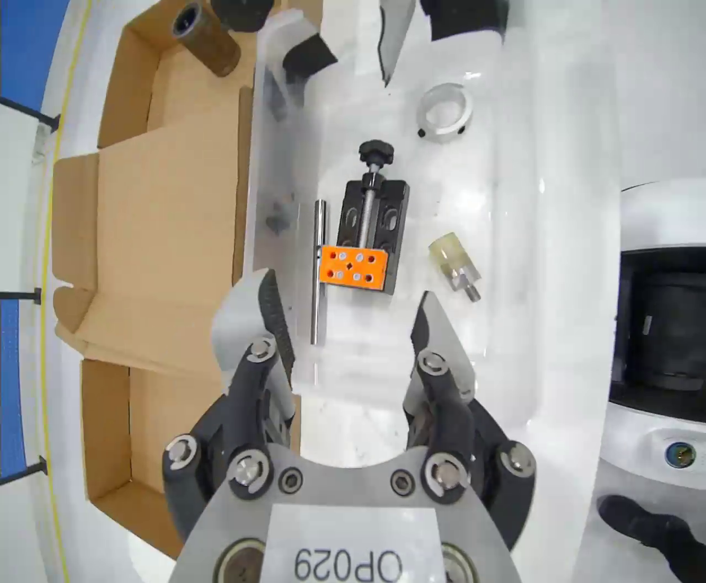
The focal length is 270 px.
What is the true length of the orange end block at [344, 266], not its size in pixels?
2.2 inches
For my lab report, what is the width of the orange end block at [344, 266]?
1.3 inches
